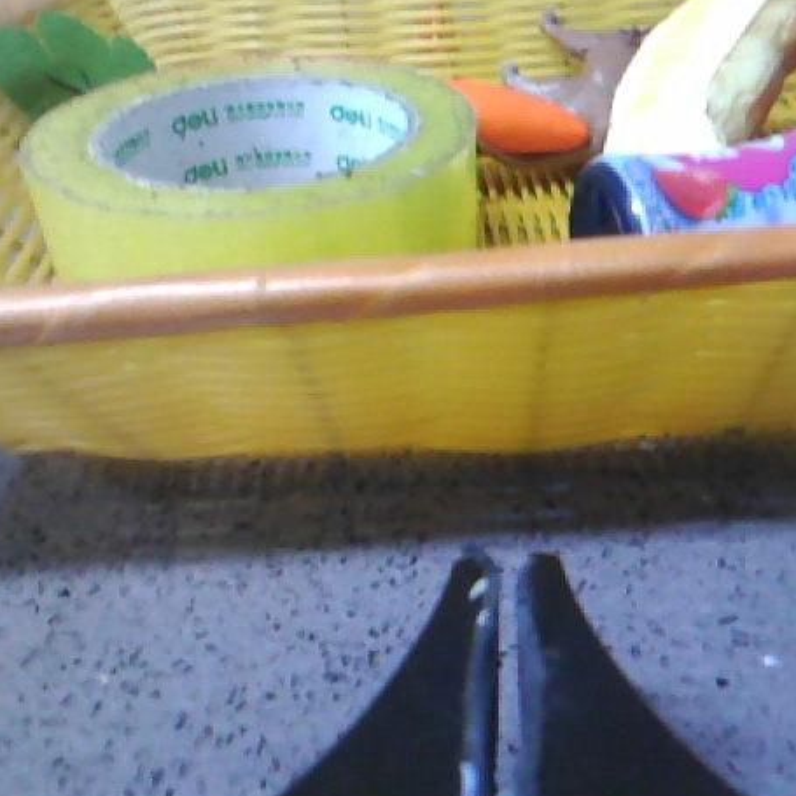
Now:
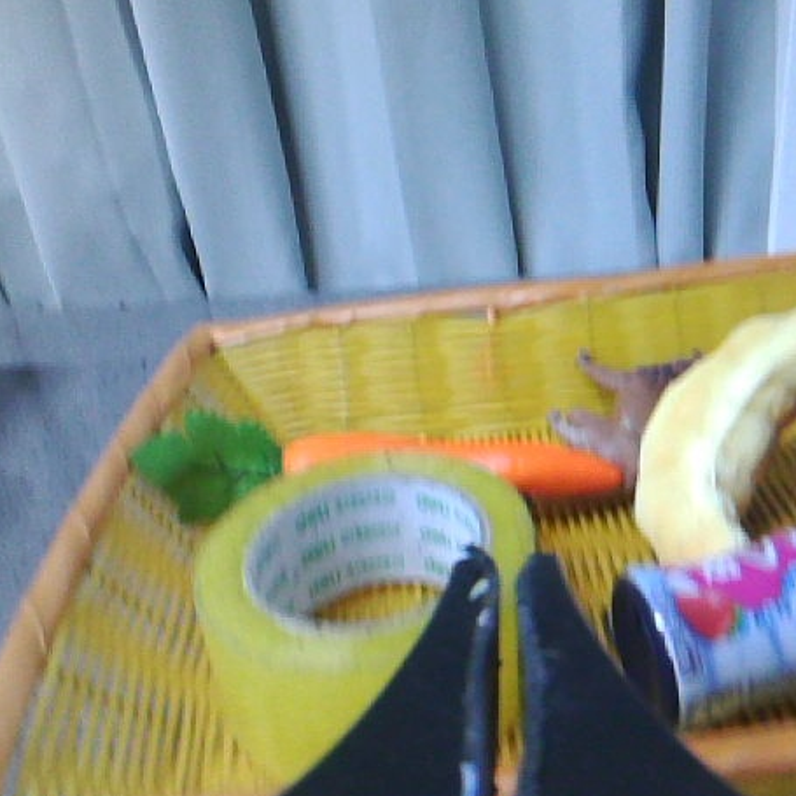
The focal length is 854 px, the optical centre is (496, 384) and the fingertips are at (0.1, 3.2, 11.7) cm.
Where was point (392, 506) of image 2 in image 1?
[301, 123]
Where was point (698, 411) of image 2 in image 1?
[690, 40]
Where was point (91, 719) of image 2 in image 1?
out of view
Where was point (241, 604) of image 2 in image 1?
[82, 163]
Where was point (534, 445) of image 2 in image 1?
[484, 86]
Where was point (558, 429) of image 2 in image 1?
[515, 82]
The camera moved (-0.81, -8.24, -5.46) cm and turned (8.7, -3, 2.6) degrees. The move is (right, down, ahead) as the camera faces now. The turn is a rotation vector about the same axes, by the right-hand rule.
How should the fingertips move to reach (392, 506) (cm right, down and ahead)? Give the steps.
Same point in image 1: (301, 123)
Lens distortion: small
With the camera's turn undone = (301, 123) rotated by (-8.7, 3, -2.6) degrees = (345, 269)
Shift in y = 269 - 506 = -237 px
Pixels from centre = 269 - 384 = -115 px
Depth = (focal length · move down - pixels from centre · move ahead) / shift = (854 · (-8.24) - (-115) · (-5.46)) / (-237) = (-7036.96 - 627.9) / (-237) = -7664.86 / (-237) = 32.3 cm
Right of the camera = (x - centre x) · depth / focal length = (392 - 496) · 32.3 / 854 = -3.9 cm
Down from the camera = (y - centre y) · depth / focal length = (506 - 384) · 32.3 / 854 = 4.6 cm
Offset = (right, down, depth) - fingertips = (-3.9, 4.6, 32.3) - (0.1, 3.2, 11.7) = (-4.0, 1.4, 20.6) cm
Would closing now pinch that exact spot? no
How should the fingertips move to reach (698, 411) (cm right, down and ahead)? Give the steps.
Same point in image 1: (690, 40)
Lens distortion: small
With the camera's turn undone = (690, 40) rotated by (-8.7, 3, -2.6) degrees = (715, 171)
Shift in y = 171 - 411 = -240 px
Pixels from centre = 171 - 384 = -213 px
Depth = (focal length · move down - pixels from centre · move ahead) / shift = (854 · (-8.24) - (-213) · (-5.46)) / (-240) = (-7036.96 - 1162.98) / (-240) = -8199.94 / (-240) = 34.2 cm
Right of the camera = (x - centre x) · depth / focal length = (698 - 496) · 34.2 / 854 = 8.1 cm
Down from the camera = (y - centre y) · depth / focal length = (411 - 384) · 34.2 / 854 = 1.1 cm
Offset = (right, down, depth) - fingertips = (8.1, 1.1, 34.2) - (0.1, 3.2, 11.7) = (8.0, -2.1, 22.5) cm
Would closing now pinch that exact spot? no
